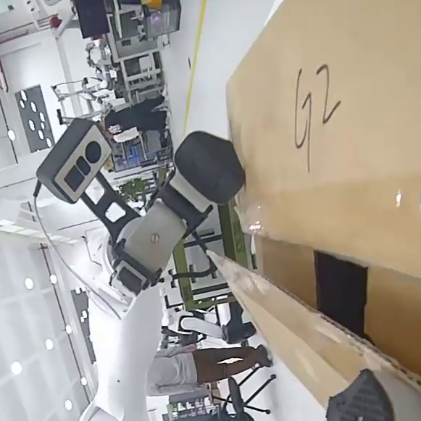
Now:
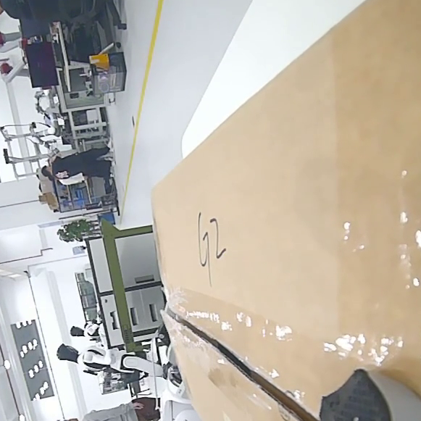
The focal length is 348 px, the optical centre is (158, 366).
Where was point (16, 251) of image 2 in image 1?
[73, 217]
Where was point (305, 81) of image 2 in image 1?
out of view
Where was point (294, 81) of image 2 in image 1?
out of view
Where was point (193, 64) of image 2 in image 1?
out of view
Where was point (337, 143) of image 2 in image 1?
out of view
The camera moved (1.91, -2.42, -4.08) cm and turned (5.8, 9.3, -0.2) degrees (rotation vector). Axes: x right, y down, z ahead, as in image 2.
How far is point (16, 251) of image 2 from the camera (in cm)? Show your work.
Match in image 1: (73, 217)
Lens distortion: small
Without the rotation = (73, 217) rotated by (-5.8, -9.3, 0.2) degrees = (15, 250)
Shift in x = 15 - 16 = -1 px, too small to triangulate
Estimated depth: about 634.3 cm
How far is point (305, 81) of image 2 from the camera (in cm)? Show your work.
Match in image 1: out of view, so can't triangulate
Estimated depth: about 8.6 cm
